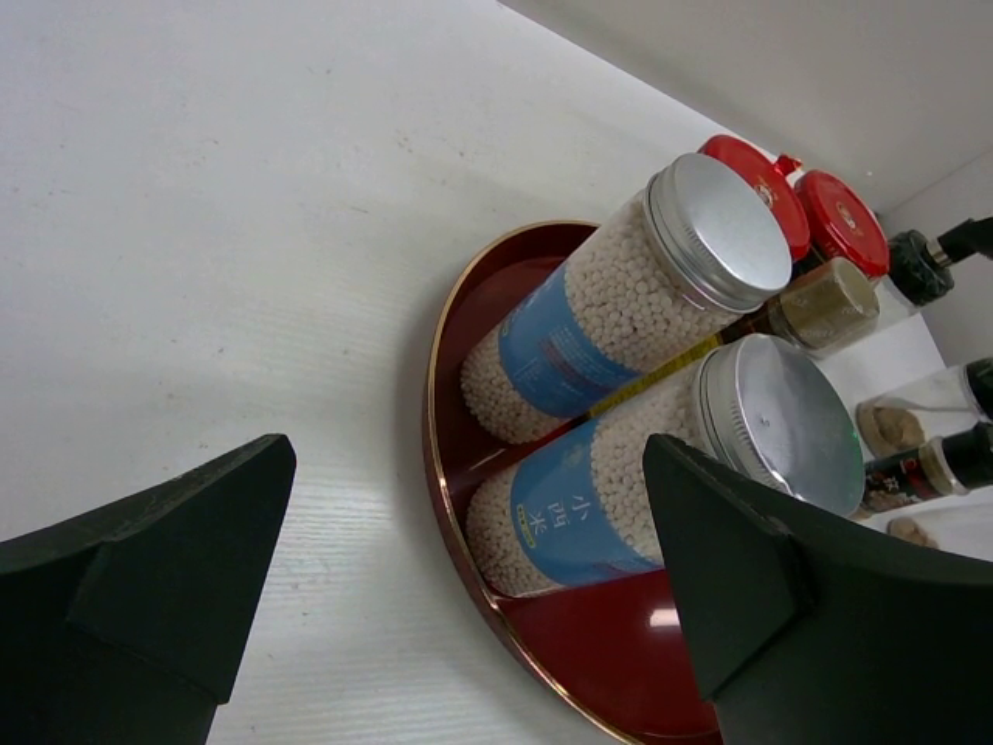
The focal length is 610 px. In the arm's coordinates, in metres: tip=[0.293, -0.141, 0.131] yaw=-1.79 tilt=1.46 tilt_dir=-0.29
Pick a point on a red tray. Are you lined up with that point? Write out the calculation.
Red tray: pixel (605, 644)
Going straight down, the gripper lands at: (314, 561)
Gap right in the picture ~ 0.142 m
Gap up in the picture ~ -0.020 m
Picture right, in the arm's axes = (cos(yaw), sin(yaw)) = (cos(-1.79), sin(-1.79)) = (-0.217, -0.976)
Picture up, in the arm's axes = (-sin(yaw), cos(yaw)) = (0.976, -0.217)
Move = gap right * picture right + gap up * picture up = 0.142 * (-0.217, -0.976) + (-0.020) * (0.976, -0.217) = (-0.050, -0.134) m
Target = tip + move = (0.293, -0.141) + (-0.050, -0.134) = (0.243, -0.275) m
Length of the move = sqrt((-0.050)**2 + (-0.134)**2) = 0.143 m
Lined up (within 0.02 m)? 0.143 >= 0.02, so no
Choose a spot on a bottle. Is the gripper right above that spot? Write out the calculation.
Bottle: pixel (953, 464)
Going straight down, the gripper lands at: (314, 561)
Gap right in the picture ~ 0.380 m
Gap up in the picture ~ 0.096 m
Picture right, in the arm's axes = (cos(yaw), sin(yaw)) = (cos(-1.79), sin(-1.79)) = (-0.217, -0.976)
Picture up, in the arm's axes = (-sin(yaw), cos(yaw)) = (0.976, -0.217)
Move = gap right * picture right + gap up * picture up = 0.380 * (-0.217, -0.976) + 0.096 * (0.976, -0.217) = (0.011, -0.392) m
Target = tip + move = (0.293, -0.141) + (0.011, -0.392) = (0.304, -0.533) m
Length of the move = sqrt(0.011**2 + (-0.392)**2) = 0.392 m
Lined up (within 0.02 m)? 0.392 >= 0.02, so no
